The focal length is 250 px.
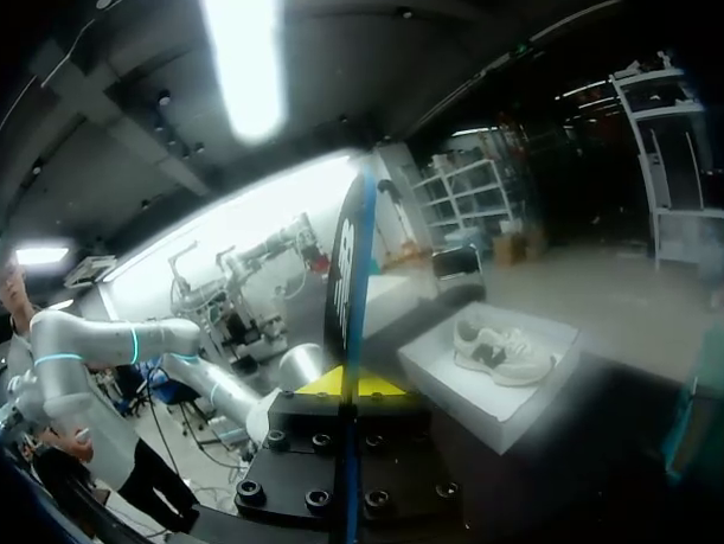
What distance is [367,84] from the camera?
9.891ft

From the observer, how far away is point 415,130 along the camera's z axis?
4.209 metres

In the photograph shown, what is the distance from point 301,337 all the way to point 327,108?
12.160ft

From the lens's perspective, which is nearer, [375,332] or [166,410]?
[375,332]

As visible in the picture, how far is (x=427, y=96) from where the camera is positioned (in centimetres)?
322.4

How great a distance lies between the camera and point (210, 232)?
374.8 centimetres

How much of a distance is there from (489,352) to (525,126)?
12.060 ft

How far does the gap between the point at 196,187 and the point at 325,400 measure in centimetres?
468.9

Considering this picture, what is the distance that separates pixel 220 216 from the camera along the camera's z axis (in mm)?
3804

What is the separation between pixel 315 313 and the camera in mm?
1637

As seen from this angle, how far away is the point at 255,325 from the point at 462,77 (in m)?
4.666

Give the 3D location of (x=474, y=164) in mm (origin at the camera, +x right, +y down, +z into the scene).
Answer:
(1621, -1543, 3096)

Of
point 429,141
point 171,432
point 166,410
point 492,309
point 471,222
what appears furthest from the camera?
point 429,141

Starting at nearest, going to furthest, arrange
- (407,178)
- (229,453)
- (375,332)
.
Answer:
1. (375,332)
2. (229,453)
3. (407,178)

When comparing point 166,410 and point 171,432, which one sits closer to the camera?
point 171,432

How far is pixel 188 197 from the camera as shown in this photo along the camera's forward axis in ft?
12.382

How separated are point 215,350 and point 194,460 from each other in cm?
109.1

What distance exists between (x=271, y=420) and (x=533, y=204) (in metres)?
3.696

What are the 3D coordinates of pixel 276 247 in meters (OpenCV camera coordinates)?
(-0.530, -0.156, 1.491)

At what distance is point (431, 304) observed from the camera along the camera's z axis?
3.490ft

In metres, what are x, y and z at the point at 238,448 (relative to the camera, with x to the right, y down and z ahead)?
(-0.959, 1.392, 1.431)

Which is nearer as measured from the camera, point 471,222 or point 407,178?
point 471,222

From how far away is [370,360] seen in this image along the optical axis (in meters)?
0.828
